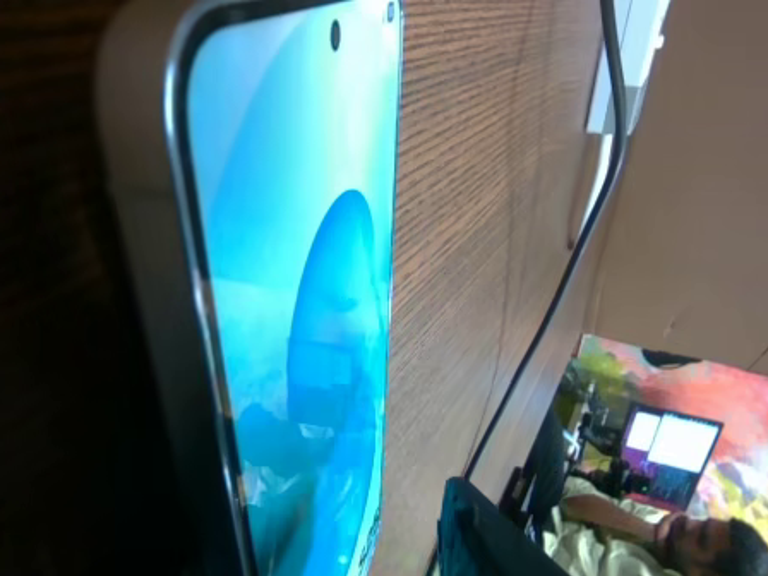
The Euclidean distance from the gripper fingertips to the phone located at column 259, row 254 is 2.0 inches.
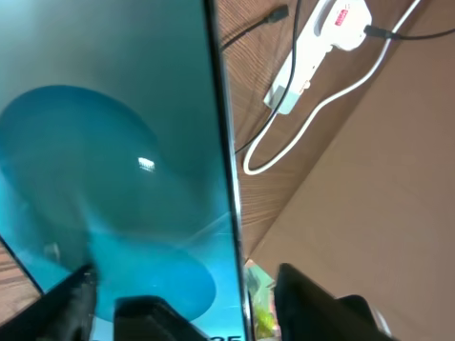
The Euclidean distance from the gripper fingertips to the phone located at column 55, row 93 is 2.5 inches.
